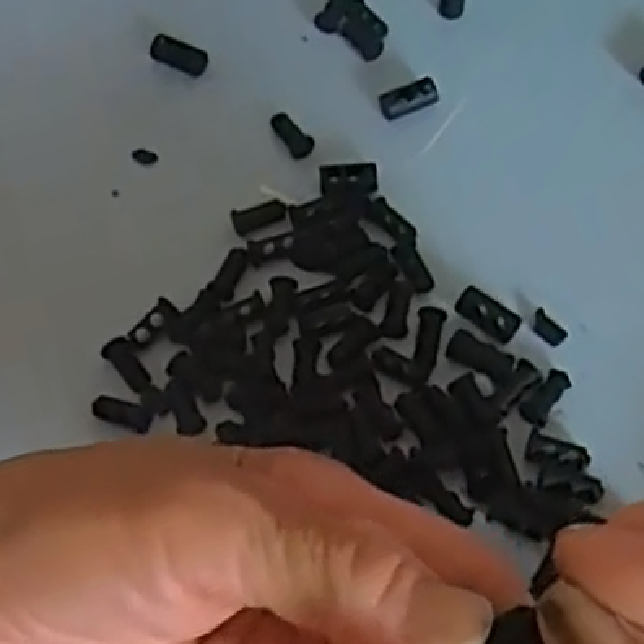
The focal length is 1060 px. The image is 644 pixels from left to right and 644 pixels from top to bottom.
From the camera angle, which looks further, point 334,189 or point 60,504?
point 334,189

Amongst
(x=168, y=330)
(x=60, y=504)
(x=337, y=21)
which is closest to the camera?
(x=60, y=504)

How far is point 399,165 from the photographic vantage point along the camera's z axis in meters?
0.33

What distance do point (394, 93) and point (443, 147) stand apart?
0.02m

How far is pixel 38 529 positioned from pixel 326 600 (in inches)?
2.07

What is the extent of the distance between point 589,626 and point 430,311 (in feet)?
0.47

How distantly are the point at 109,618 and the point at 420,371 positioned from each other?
0.419 ft

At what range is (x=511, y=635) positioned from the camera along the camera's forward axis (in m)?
0.18

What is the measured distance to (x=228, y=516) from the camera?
18.7 cm

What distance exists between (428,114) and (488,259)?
0.182ft

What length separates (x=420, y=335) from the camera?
299 mm

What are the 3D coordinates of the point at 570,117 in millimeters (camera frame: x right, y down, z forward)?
(79, -65, 332)

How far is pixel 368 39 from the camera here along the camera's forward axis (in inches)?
13.75

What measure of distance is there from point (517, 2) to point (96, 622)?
254mm

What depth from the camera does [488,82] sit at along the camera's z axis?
341 mm

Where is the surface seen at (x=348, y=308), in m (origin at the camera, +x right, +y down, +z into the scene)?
(0.008, -0.004, 0.304)

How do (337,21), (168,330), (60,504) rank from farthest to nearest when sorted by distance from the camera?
1. (337,21)
2. (168,330)
3. (60,504)

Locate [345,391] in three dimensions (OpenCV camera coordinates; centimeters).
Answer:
(0.7, 1.9, 29.4)

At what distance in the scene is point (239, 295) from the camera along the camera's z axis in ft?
1.01

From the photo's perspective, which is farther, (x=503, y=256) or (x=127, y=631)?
(x=503, y=256)

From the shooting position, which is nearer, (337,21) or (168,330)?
(168,330)

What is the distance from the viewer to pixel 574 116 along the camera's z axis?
1.090 feet

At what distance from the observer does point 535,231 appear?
316 mm
